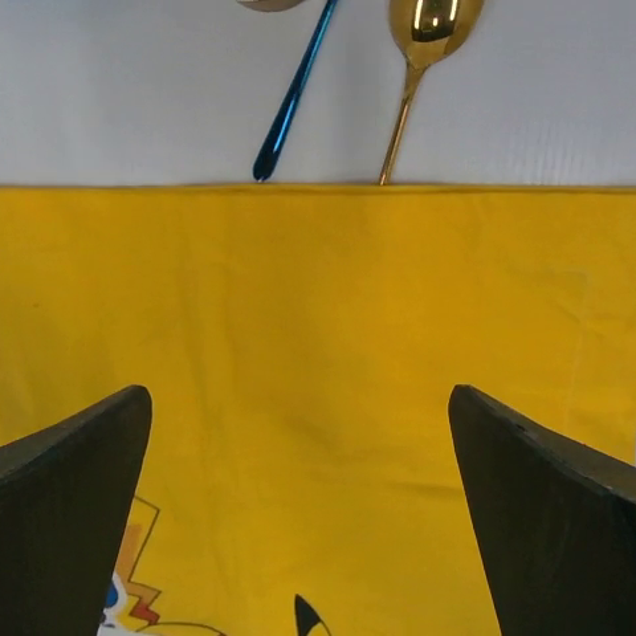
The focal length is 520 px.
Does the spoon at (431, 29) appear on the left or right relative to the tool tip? Right
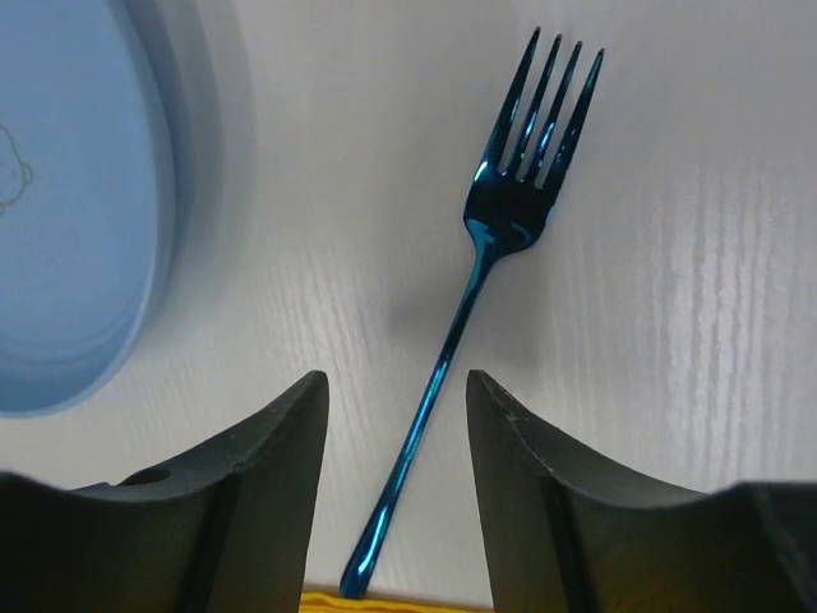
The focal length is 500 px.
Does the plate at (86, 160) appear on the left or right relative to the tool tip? Left
